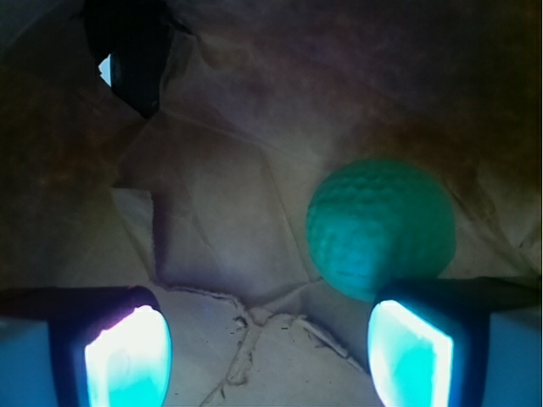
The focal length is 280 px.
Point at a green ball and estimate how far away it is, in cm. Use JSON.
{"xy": [381, 227], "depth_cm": 6.5}
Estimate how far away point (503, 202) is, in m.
0.081
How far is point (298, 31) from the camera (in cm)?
7.3
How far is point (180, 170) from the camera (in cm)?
9.9
